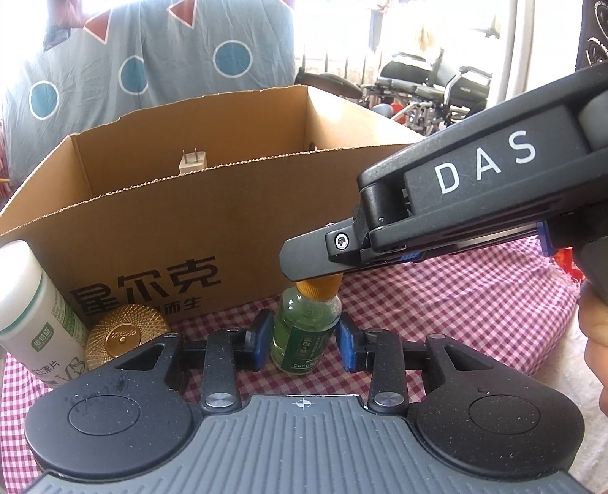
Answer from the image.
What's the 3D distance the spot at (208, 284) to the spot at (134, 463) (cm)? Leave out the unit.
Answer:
14.2
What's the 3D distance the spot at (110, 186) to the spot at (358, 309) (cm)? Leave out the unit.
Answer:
30.9
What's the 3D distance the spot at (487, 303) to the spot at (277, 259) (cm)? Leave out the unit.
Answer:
17.7
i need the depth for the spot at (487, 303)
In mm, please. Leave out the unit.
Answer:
202
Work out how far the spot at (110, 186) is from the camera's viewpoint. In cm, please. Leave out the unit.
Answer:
28.1
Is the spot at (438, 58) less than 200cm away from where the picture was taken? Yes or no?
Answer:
Yes.
